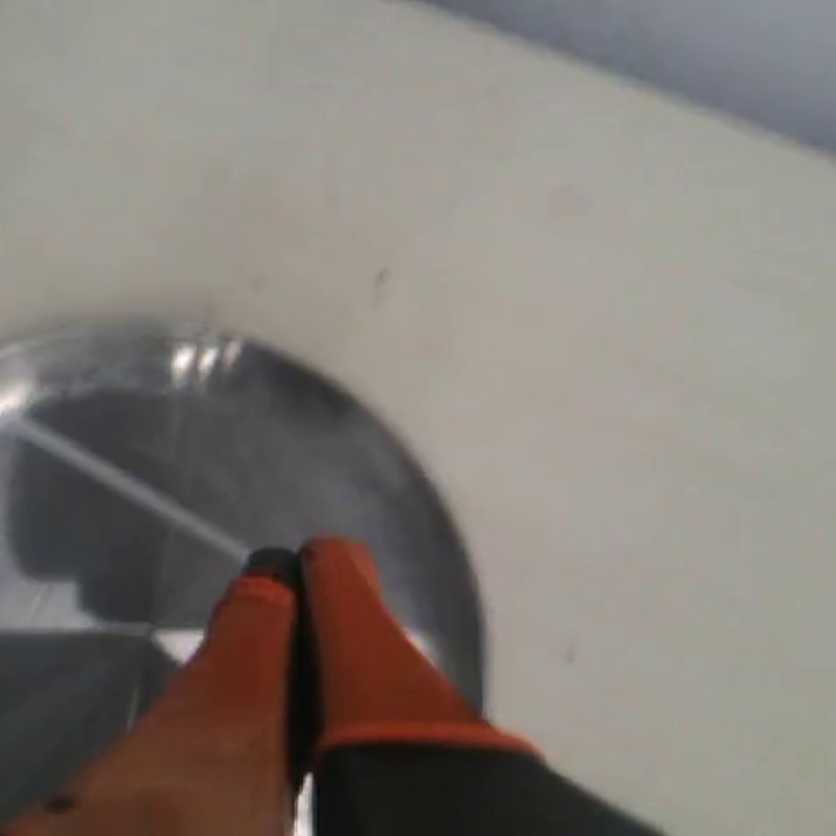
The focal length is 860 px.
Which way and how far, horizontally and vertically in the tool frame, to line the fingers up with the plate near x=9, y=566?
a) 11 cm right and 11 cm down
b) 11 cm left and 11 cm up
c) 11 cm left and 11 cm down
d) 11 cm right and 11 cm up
c
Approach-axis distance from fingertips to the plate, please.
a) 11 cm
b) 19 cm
b
